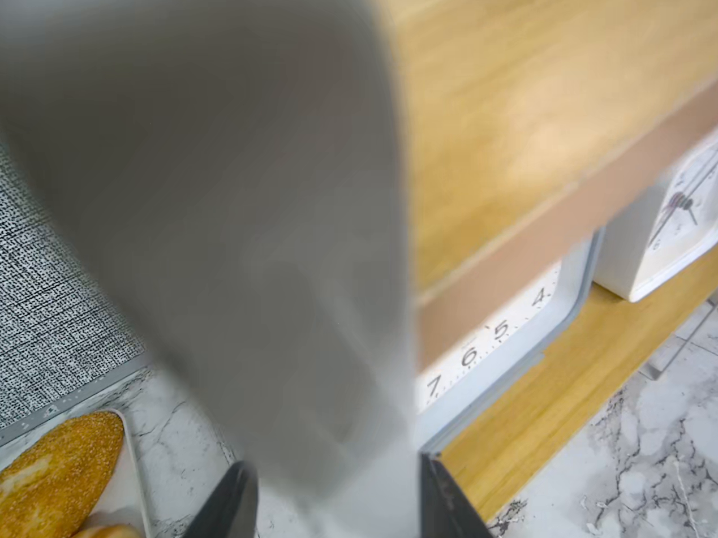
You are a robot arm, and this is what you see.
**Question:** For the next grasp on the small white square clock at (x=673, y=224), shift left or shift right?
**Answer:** right

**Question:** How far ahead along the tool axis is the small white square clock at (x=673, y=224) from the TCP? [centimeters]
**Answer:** 10.8 centimeters

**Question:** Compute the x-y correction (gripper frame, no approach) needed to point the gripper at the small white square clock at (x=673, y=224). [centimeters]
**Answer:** right: 16.5 centimeters; up: 2.1 centimeters

